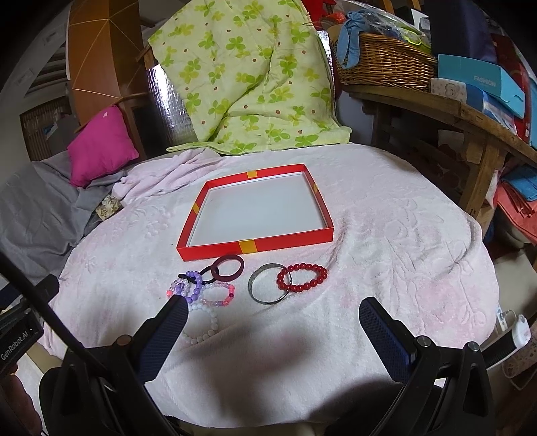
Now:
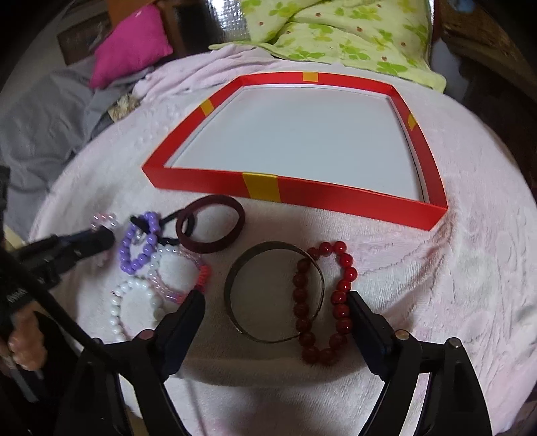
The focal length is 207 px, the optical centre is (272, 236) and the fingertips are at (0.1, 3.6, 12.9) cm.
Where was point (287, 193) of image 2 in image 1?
[260, 246]
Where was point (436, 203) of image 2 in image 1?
[330, 226]
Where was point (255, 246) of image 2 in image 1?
[253, 271]
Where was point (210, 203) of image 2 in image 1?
[224, 260]
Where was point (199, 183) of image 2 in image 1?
[213, 252]
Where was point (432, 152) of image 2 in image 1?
[325, 202]
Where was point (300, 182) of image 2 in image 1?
[264, 239]
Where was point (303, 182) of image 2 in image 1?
[266, 239]
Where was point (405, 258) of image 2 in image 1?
[321, 256]
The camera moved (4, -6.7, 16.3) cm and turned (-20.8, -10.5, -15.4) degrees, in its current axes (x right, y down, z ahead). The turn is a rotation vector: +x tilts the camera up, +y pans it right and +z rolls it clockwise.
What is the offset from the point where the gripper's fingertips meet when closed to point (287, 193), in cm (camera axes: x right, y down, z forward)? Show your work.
Same point in image 1: (260, 246)
Lens distortion: small
Without the rotation = (260, 246) rotated by (20.8, 10.5, 15.4) degrees = (307, 171)
Shift in y = 171 − 193 = -22 px
Pixels from centre = 171 − 236 = -65 px
Depth = (focal length × move down − pixels from centre × move ahead) ÷ shift = (207 × (-6.7) − (-65) × 16.3) ÷ (-22) = (-1386.9 − (-1059.5)) ÷ (-22) = -327.4 ÷ (-22) = 14.9 cm
Right of the camera = (x − centre x) × depth ÷ focal length = (287 − 272) × 14.9 ÷ 207 = 1.1 cm
Down from the camera = (y − centre y) × depth ÷ focal length = (193 − 236) × 14.9 ÷ 207 = -3.1 cm
From the fingertips = (right, down, depth) − fingertips = (1.1, -3.1, 14.9) − (0.1, 3.6, 12.9) = (1.0, -6.7, 2.0) cm
Between the fingers? no
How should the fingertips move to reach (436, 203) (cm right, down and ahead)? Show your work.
Same point in image 1: (330, 226)
Lens distortion: too large to triangulate
Depth ≈ 12.6 cm
Right of the camera ≈ 13.3 cm
Down from the camera ≈ -2.6 cm
From the fingertips = (right, down, depth) − fingertips = (13.3, -2.6, 12.6) − (0.1, 3.6, 12.9) = (13.2, -6.2, -0.3) cm
Between the fingers? no
